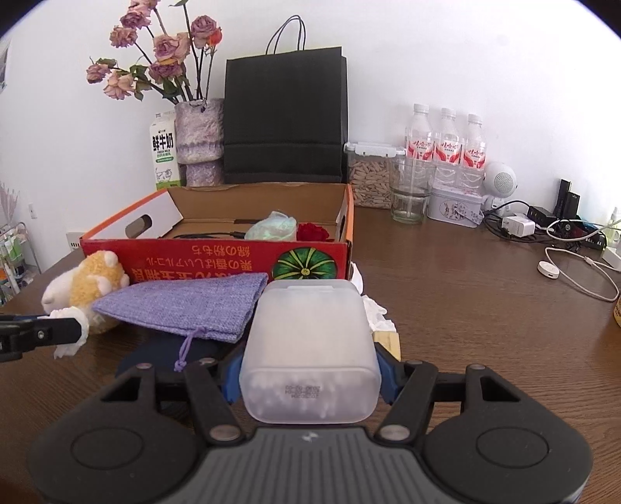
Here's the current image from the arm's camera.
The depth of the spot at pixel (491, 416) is 5.4 cm.
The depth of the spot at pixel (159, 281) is 26.5 cm.
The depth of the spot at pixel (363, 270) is 34.5 cm.
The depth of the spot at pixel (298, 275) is 25.8 cm.
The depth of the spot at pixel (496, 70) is 41.1 cm.
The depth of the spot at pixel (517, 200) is 50.8 cm.
